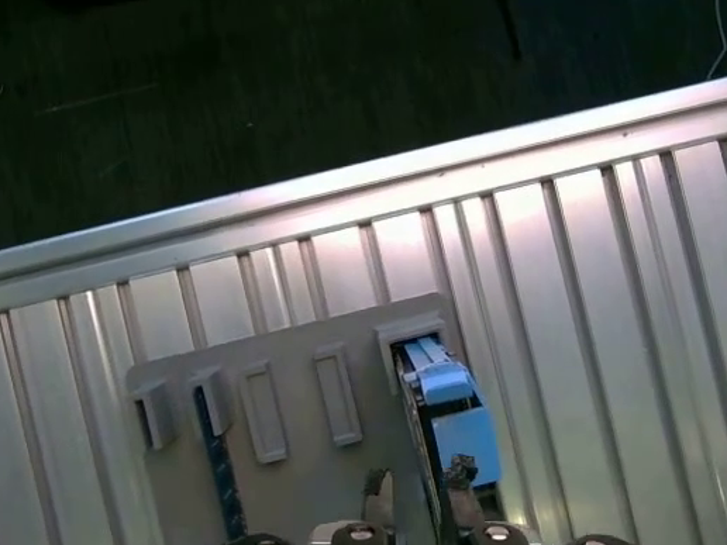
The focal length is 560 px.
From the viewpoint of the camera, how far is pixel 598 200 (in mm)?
350

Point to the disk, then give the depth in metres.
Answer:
[454,409], 0.197 metres

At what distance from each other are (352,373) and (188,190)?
927 mm

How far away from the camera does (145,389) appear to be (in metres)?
0.332

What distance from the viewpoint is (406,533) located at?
1.135ft

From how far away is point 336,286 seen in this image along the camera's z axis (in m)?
0.353

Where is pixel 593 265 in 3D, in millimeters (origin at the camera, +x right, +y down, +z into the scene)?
(147, -5, 351)

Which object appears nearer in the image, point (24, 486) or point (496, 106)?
point (24, 486)

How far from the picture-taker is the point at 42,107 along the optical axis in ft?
3.840

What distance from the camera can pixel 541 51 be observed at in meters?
1.165

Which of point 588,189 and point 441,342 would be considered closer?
point 441,342

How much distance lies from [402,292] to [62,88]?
1.118 metres

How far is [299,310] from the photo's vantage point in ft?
1.159

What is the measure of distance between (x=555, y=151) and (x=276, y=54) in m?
0.942

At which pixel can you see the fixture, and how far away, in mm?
(286, 396), 344 mm

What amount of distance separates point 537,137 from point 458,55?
89.4 centimetres

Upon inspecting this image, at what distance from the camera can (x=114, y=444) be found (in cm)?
35.7

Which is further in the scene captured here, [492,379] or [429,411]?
[492,379]

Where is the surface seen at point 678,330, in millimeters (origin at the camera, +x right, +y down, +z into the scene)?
(201, 37, 349)
